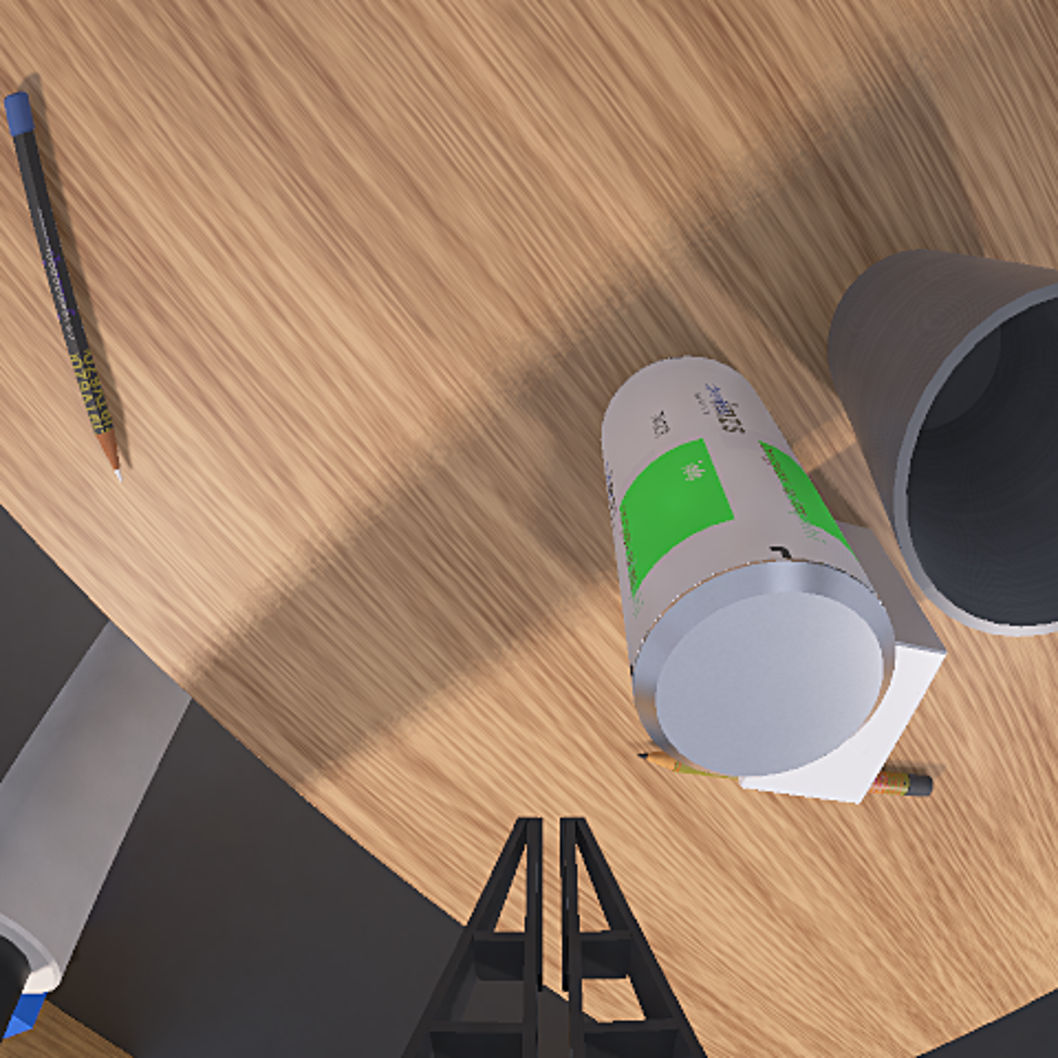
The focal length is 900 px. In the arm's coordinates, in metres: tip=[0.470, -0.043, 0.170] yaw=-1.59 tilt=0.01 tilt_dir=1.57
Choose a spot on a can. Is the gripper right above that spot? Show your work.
Can: pixel (735, 580)
Going straight down, the gripper lands at: (551, 423)
Offset right in the image ≈ 0.033 m
Offset up in the image ≈ 0.021 m (measured parallel to the ground, though from here the point appears below the landing spot)
Image right, in the arm's axes = (cos(yaw), sin(yaw)) = (cos(-1.59), sin(-1.59)) = (-0.019, -1.000)
Image up, in the arm's axes = (-sin(yaw), cos(yaw)) = (1.000, -0.019)
Move = offset right * image right + offset up * image up = 0.033 * (-0.019, -1.000) + 0.021 * (1.000, -0.019) = (0.020, -0.033) m
Goal = tip + move = (0.470, -0.043) + (0.020, -0.033) = (0.490, -0.076) m
Distance to move = sqrt(0.020^2 + (-0.033)^2) = 0.039 m
Lined up (within 0.02 m)? 0.039 >= 0.02, so no
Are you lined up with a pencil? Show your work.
Pencil: pixel (58, 272)
Going straight down, the gripper lands at: (551, 423)
Offset right in the image ≈ -0.158 m
Offset up in the image ≈ 0.059 m
Image right, in the arm's axes = (cos(yaw), sin(yaw)) = (cos(-1.59), sin(-1.59)) = (-0.019, -1.000)
Image up, in the arm's axes = (-sin(yaw), cos(yaw)) = (1.000, -0.019)
Move = offset right * image right + offset up * image up = -0.158 * (-0.019, -1.000) + 0.059 * (1.000, -0.019) = (0.062, 0.157) m
Goal = tip + move = (0.470, -0.043) + (0.062, 0.157) = (0.532, 0.114) m
Distance to move = sqrt(0.062^2 + 0.157^2) = 0.169 m
Lined up (within 0.02 m)? 0.169 >= 0.02, so no
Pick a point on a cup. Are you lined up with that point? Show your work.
Cup: pixel (1023, 430)
Going straight down, the gripper lands at: (551, 423)
Offset right in the image ≈ 0.147 m
Offset up in the image ≈ 0.012 m
Image right, in the arm's axes = (cos(yaw), sin(yaw)) = (cos(-1.59), sin(-1.59)) = (-0.019, -1.000)
Image up, in the arm's axes = (-sin(yaw), cos(yaw)) = (1.000, -0.019)
Move = offset right * image right + offset up * image up = 0.147 * (-0.019, -1.000) + 0.012 * (1.000, -0.019) = (0.009, -0.147) m
Goal = tip + move = (0.470, -0.043) + (0.009, -0.147) = (0.479, -0.190) m
Distance to move = sqrt(0.009^2 + (-0.147)^2) = 0.147 m
Lined up (within 0.02 m)? 0.147 >= 0.02, so no
